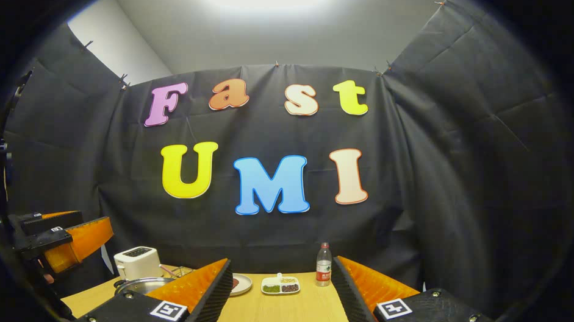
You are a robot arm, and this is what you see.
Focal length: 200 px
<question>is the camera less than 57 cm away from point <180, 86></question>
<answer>nope</answer>
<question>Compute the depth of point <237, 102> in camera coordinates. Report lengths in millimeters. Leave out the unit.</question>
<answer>1043</answer>
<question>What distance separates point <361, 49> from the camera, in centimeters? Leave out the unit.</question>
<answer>205.8</answer>
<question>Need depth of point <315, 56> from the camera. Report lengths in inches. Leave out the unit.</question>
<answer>91.7</answer>
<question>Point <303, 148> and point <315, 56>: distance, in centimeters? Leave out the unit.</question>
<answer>210.1</answer>
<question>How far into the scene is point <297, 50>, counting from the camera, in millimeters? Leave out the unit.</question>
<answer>2270</answer>
